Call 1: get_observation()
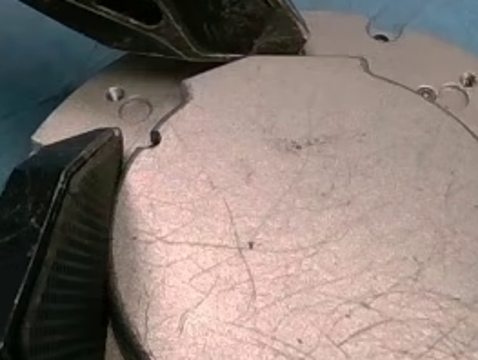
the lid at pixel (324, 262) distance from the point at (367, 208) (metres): 0.010
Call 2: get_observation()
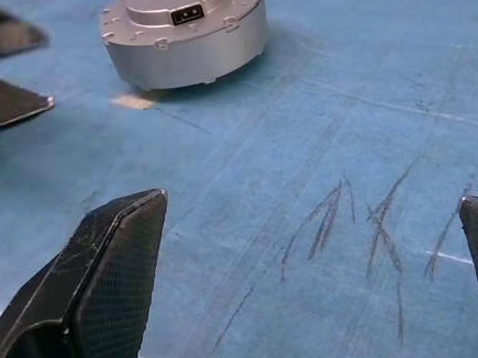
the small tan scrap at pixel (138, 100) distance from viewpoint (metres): 0.240
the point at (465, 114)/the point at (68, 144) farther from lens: point at (68, 144)
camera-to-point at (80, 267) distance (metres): 0.070
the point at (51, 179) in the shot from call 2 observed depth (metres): 0.203
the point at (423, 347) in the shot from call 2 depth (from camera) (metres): 0.117
